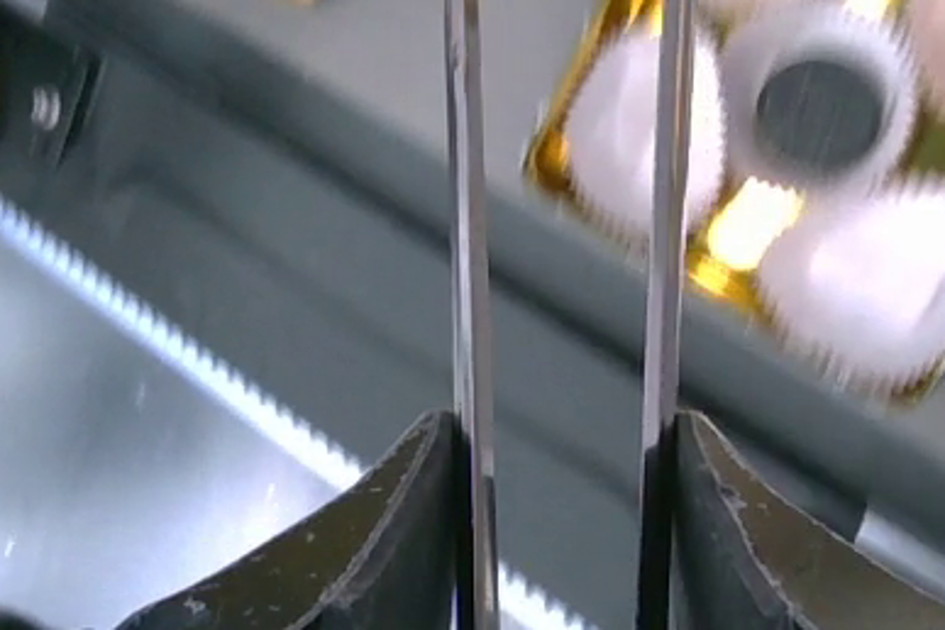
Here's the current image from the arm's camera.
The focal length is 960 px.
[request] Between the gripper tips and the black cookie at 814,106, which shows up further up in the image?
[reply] the black cookie at 814,106
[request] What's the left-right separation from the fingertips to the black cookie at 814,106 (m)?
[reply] right by 0.086 m
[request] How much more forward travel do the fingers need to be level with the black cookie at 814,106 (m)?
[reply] 0.198 m
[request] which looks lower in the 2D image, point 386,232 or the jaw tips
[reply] the jaw tips
